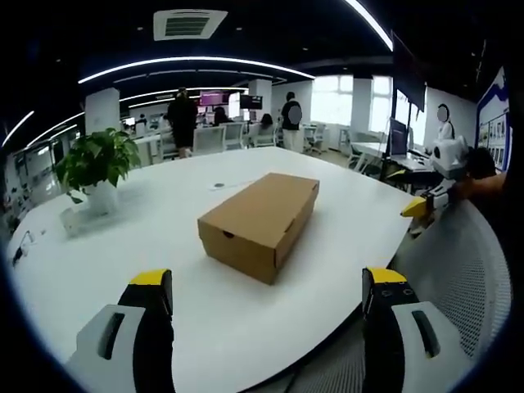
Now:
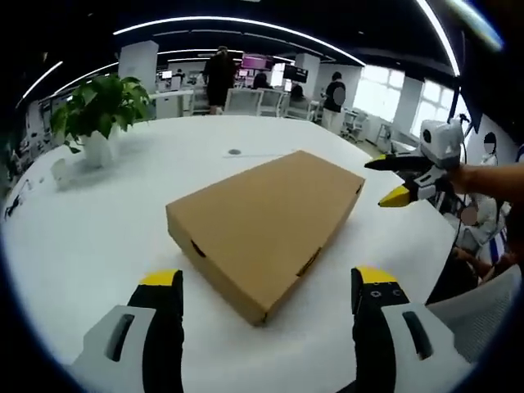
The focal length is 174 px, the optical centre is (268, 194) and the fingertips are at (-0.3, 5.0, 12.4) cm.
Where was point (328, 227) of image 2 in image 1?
[297, 208]
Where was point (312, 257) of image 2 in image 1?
[290, 222]
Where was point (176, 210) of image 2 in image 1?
[207, 219]
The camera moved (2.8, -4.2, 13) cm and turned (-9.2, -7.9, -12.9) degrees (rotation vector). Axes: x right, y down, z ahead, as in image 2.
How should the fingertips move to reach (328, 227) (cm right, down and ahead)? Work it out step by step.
Same point in image 1: (297, 208)
Lens distortion: small
Corrected for the turn = (297, 208) rotated by (9.2, 7.9, 12.9) degrees = (321, 189)
Disparity in y = 189 - 227 = -38 px
Pixels from centre = 189 - 194 = -5 px
Depth = (focal length · move down - pixels from centre · move ahead) / disparity = (174 · (-4.2) - (-5) · 13) / (-38) = (-730.8 - (-65)) / (-38) = -665.8 / (-38) = 17.5 cm
Right of the camera ≈ 6.5 cm
Down from the camera ≈ 3.4 cm
From the fingertips = (right, down, depth) - fingertips = (6.5, 3.4, 17.5) - (-0.3, 5.0, 12.4) = (6.8, -1.6, 5.1) cm
Is that point where the fingertips would close? no
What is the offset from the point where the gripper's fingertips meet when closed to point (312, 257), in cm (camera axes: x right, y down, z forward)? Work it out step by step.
Same point in image 1: (290, 222)
Lens distortion: small
Corrected for the turn = (290, 222) rotated by (9.2, 7.9, 12.9) degrees = (310, 201)
Disparity in y = 201 - 257 = -56 px
Pixels from centre = 201 - 194 = 7 px
Depth = (focal length · move down - pixels from centre · move ahead) / disparity = (174 · (-4.2) - 7 · 13) / (-56) = (-730.8 - 91) / (-56) = -821.8 / (-56) = 14.7 cm
Right of the camera ≈ 4.0 cm
Down from the camera ≈ 5.7 cm
From the fingertips = (right, down, depth) - fingertips = (4.0, 5.7, 14.7) - (-0.3, 5.0, 12.4) = (4.3, 0.7, 2.3) cm
Is that point where the fingertips would close? no
